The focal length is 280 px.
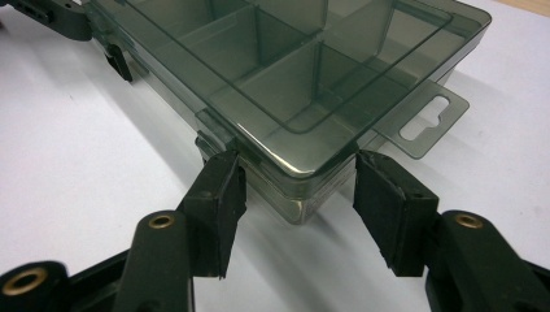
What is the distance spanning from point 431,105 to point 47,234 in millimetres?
209

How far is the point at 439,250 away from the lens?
0.207ft

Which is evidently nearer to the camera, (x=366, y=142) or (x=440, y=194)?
(x=366, y=142)

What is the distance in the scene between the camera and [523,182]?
0.134m

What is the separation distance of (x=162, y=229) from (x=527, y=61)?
0.786ft

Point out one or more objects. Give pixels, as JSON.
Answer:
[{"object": "box", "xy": [273, 66]}]

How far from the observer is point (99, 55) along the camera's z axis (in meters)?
0.205

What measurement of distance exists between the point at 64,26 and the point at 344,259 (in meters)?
0.203

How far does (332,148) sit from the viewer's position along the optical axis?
83 mm

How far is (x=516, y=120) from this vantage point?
15.6 cm

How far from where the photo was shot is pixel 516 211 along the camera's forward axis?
12.6 centimetres

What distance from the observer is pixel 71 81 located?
7.42 inches

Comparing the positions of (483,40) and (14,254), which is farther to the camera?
(483,40)

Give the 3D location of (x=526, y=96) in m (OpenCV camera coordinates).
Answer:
(0.149, -0.035, 0.166)

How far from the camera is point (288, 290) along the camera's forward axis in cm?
11.0

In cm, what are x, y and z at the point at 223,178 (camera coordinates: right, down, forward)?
(-1.4, 0.6, 7.5)

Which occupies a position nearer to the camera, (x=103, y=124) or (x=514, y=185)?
(x=514, y=185)

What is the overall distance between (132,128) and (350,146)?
13.1cm
